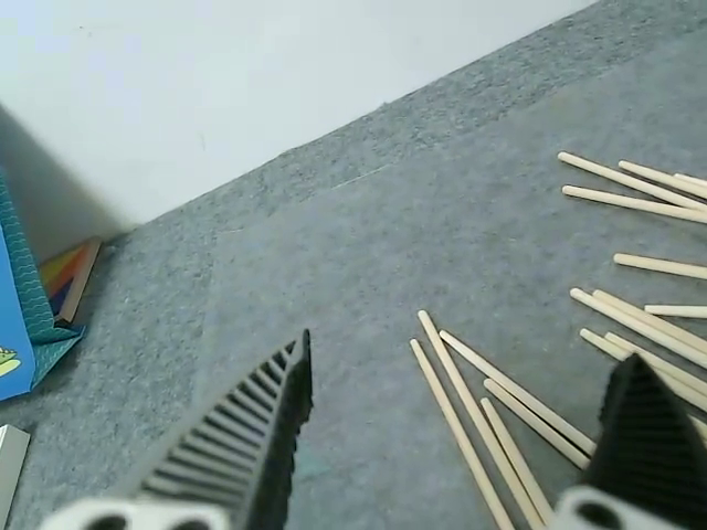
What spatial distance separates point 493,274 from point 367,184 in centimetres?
15.3

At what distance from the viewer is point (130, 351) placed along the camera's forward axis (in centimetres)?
41.2

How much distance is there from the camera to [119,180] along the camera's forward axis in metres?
0.511

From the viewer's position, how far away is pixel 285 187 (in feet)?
1.546

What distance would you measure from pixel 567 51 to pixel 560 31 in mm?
35

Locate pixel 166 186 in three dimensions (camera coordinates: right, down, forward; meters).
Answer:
(-0.193, -0.083, 0.522)

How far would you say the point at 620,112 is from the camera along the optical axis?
0.345m

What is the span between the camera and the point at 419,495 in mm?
243

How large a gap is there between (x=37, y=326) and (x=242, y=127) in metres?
0.253

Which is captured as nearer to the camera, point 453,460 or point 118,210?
point 453,460

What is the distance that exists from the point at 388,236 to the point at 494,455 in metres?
0.176

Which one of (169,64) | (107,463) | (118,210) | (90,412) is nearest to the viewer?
(107,463)

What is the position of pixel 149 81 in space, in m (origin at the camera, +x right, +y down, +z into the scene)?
(-0.179, -0.164, 0.446)

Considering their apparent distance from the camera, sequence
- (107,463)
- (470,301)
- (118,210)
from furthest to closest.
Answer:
(118,210) → (107,463) → (470,301)

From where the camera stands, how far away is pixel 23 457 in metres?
0.381

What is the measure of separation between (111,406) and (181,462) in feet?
1.114

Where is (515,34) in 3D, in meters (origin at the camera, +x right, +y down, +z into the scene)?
(0.149, -0.209, 0.454)

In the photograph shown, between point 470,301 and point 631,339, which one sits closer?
point 631,339

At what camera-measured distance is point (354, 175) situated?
17.13 inches

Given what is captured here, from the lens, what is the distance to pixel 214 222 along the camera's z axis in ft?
1.597

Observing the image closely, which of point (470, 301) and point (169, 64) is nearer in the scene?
point (470, 301)

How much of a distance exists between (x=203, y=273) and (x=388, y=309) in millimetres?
193

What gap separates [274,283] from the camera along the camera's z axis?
0.388 m
